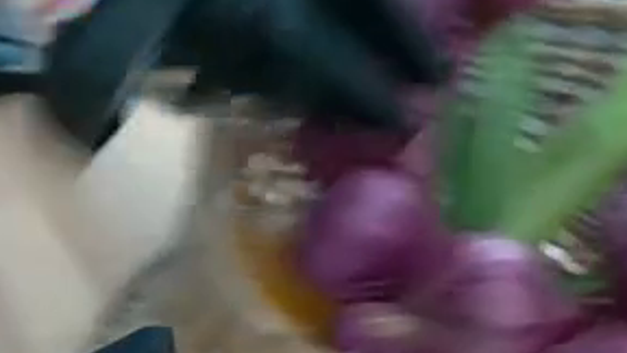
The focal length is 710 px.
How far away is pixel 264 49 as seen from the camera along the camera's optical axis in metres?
0.206

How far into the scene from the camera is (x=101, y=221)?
520 mm

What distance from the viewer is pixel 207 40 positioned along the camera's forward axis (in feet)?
0.649

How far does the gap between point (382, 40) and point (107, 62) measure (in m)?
0.094

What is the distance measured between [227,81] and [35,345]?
0.285 m

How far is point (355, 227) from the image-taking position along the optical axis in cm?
22.8

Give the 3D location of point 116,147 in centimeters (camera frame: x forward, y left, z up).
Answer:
(59.3, 15.8, 2.2)

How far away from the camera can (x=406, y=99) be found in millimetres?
238

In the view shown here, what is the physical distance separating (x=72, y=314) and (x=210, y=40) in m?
0.305

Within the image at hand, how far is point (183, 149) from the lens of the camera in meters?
0.603

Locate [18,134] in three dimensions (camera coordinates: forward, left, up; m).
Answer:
(0.587, 0.233, 0.032)

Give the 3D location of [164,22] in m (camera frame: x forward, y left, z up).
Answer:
(0.177, 0.035, 0.036)

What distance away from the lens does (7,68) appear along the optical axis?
62.1 cm

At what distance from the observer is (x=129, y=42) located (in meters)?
0.174

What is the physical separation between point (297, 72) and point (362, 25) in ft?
0.109

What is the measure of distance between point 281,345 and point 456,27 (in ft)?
0.423

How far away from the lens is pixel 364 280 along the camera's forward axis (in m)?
0.231
